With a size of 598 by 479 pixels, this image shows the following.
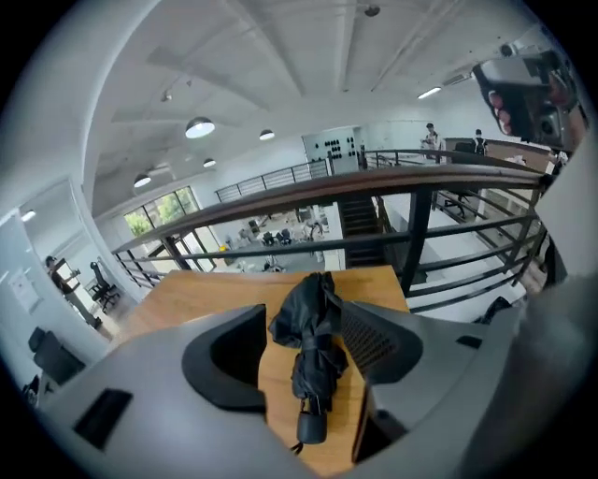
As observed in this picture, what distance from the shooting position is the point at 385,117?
4467 mm

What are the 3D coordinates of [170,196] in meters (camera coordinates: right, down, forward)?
(-6.156, -1.966, 5.248)

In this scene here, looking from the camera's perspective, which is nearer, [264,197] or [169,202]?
[264,197]

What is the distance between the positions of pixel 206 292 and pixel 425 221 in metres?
0.813

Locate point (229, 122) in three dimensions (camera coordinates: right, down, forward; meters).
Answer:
(-2.827, -4.703, 4.435)

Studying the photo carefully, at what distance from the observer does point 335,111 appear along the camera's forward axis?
15.401 ft

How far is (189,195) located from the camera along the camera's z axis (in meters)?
6.187

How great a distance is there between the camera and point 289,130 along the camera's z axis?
17.590 ft

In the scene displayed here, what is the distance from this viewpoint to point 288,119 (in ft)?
16.635

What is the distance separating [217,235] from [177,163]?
432.8 centimetres

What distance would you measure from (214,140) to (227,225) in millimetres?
4832

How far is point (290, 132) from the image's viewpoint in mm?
5409

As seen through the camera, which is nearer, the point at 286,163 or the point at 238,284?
the point at 238,284

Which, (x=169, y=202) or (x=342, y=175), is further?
(x=169, y=202)

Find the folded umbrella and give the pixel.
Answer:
(313, 341)

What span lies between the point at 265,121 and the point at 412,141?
684.9 centimetres

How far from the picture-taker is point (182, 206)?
584.8cm

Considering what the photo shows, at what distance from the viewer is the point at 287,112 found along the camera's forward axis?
4.881 m
